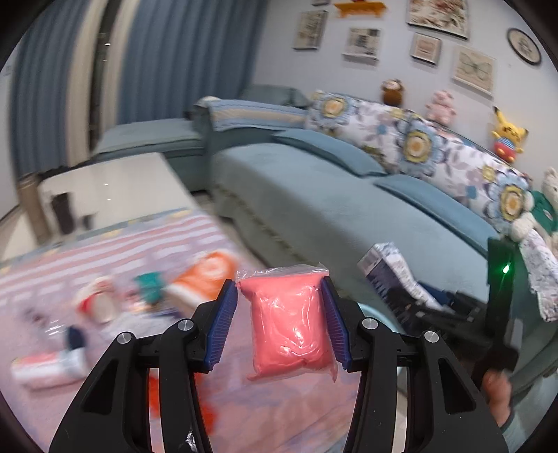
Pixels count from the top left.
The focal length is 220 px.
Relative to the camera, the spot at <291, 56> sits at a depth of 157.2cm.
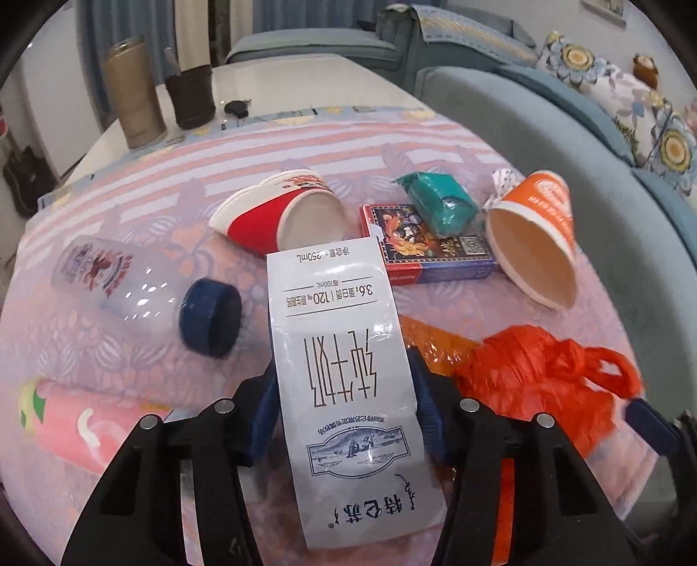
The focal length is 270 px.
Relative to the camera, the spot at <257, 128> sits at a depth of 28.0cm.
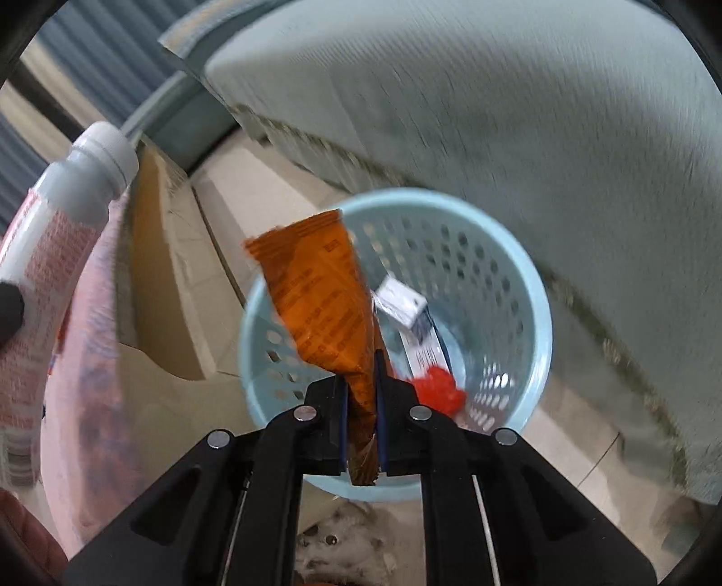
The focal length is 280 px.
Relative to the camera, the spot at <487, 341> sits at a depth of 30.8cm.
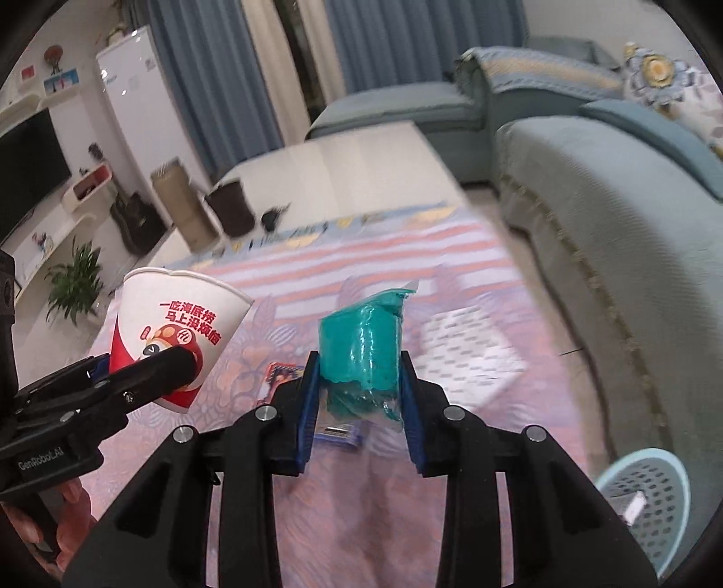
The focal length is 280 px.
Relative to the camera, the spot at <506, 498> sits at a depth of 11.6cm.
